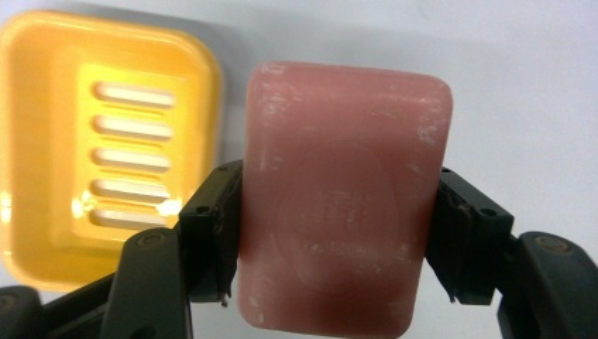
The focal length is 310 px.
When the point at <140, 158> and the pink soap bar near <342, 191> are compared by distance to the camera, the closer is the pink soap bar near <342, 191>.
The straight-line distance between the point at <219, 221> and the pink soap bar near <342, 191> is 1.1 inches.
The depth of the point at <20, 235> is 5.8 inches.
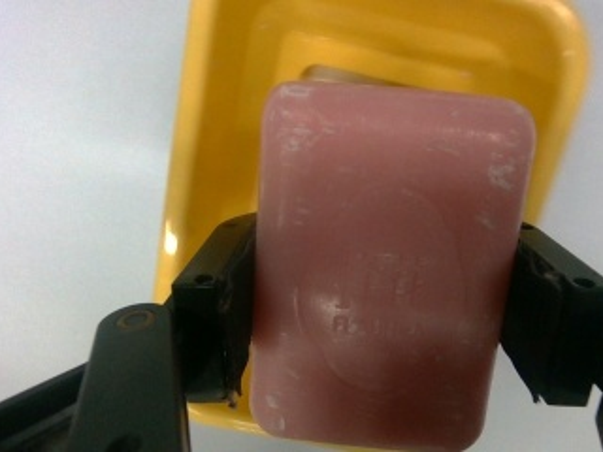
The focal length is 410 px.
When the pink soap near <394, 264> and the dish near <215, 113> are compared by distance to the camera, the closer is the pink soap.
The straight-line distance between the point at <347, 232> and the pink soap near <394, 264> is 0.4 inches.
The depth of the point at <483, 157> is 2.5 inches.
